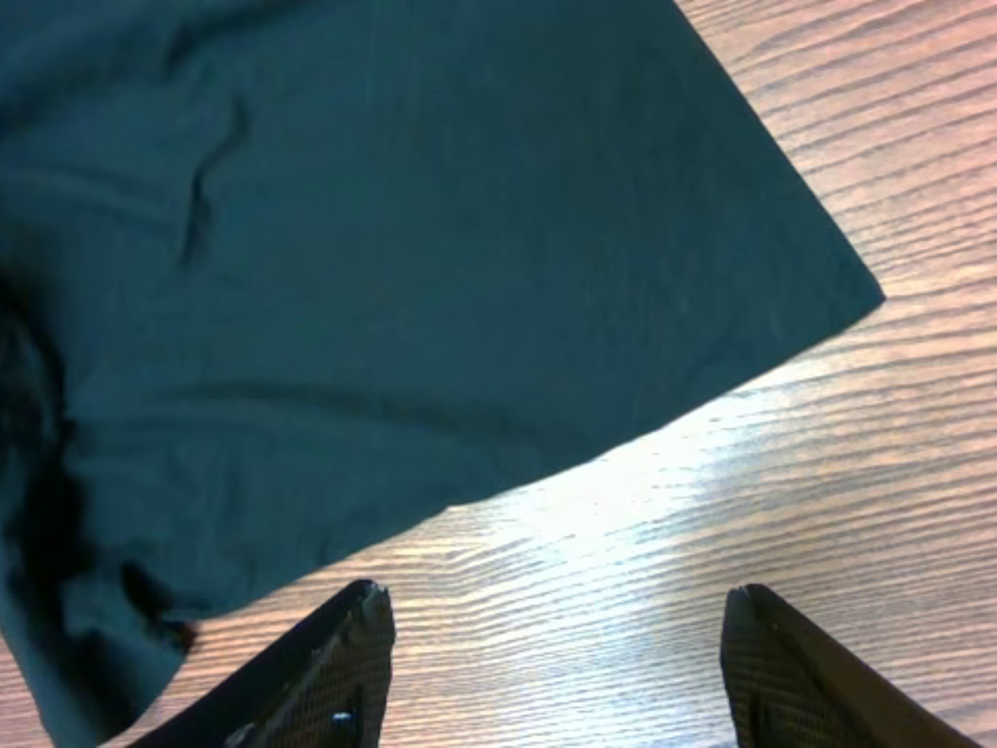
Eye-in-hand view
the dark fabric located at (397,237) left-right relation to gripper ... left
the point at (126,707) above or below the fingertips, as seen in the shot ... below
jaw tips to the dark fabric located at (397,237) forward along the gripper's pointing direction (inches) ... 9.6
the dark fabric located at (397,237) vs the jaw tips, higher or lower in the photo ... higher
